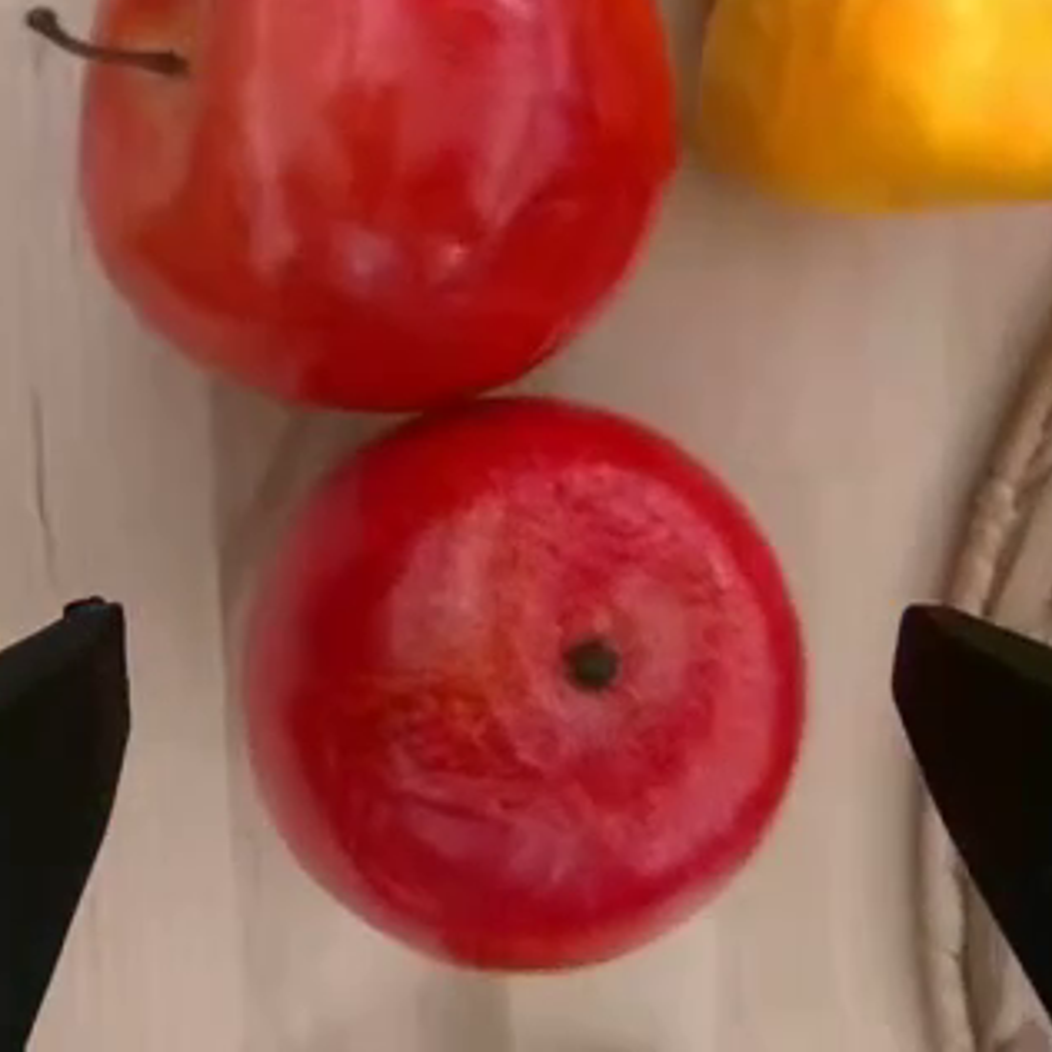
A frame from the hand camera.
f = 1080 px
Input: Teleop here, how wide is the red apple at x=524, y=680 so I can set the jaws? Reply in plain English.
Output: The width across the red apple at x=524, y=680 works out to 2.8 inches.
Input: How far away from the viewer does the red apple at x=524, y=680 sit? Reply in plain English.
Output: Seen from the camera, the red apple at x=524, y=680 lies at a depth of 4.9 inches.
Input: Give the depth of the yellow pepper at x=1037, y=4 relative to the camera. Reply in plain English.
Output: The distance from the camera to the yellow pepper at x=1037, y=4 is 5.0 inches.
